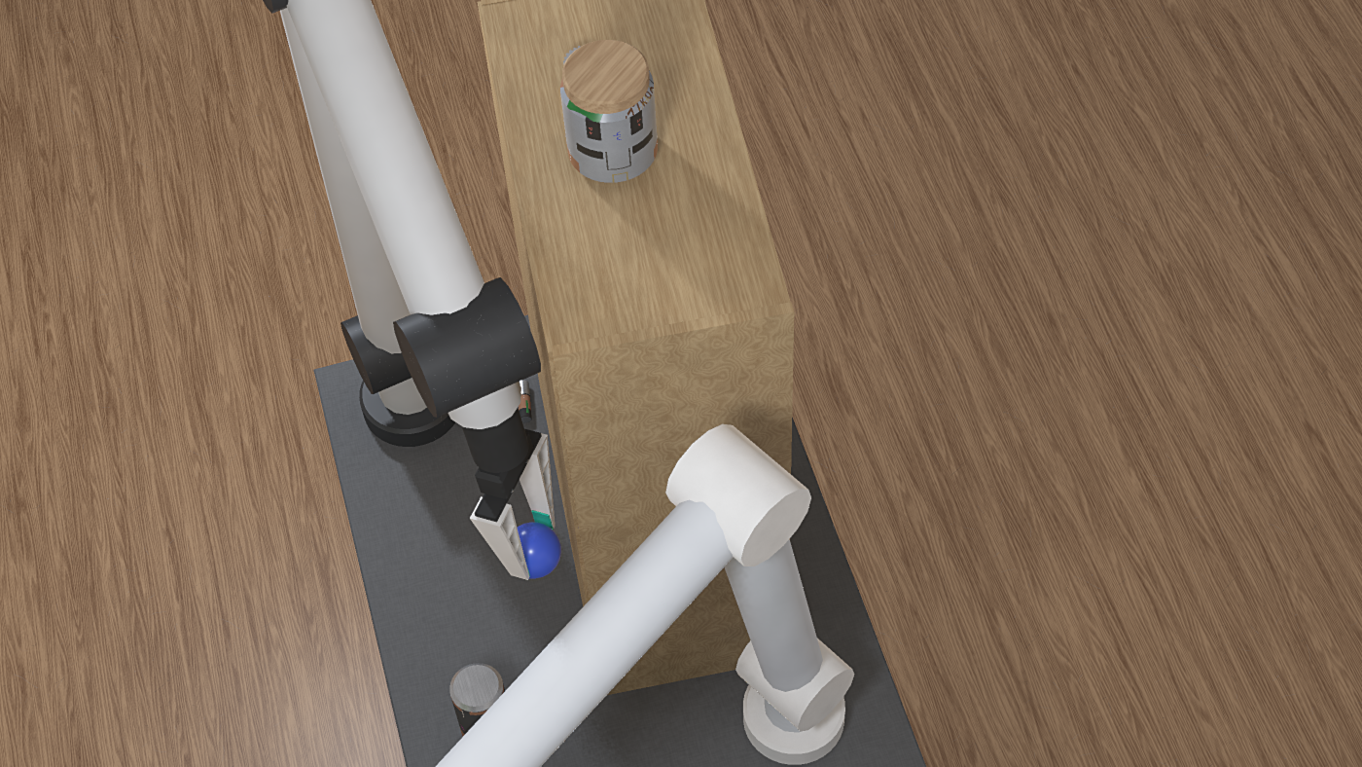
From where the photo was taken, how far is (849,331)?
11.541ft

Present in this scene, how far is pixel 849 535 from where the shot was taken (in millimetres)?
3300

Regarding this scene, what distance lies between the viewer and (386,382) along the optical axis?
227.3 cm

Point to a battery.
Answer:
(525, 402)

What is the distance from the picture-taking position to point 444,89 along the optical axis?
3.849 meters

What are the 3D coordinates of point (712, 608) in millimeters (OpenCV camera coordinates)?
(32, 225, 2087)

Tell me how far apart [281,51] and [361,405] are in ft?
5.623

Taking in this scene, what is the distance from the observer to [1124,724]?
3.107 meters

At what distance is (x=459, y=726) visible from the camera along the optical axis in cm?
212.2

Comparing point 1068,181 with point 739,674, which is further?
point 1068,181

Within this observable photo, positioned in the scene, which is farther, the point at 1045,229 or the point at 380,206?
the point at 1045,229

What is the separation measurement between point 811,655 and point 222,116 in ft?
7.239

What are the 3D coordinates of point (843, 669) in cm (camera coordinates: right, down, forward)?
(16.0, 28.0, 205.1)

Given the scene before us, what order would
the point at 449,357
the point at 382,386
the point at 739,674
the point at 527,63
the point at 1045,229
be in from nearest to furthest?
the point at 449,357, the point at 527,63, the point at 739,674, the point at 382,386, the point at 1045,229

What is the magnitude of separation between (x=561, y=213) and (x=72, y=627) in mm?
1802

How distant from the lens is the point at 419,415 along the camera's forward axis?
2.361 metres

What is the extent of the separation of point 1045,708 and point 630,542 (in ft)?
4.472

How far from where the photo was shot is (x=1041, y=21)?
12.766 ft
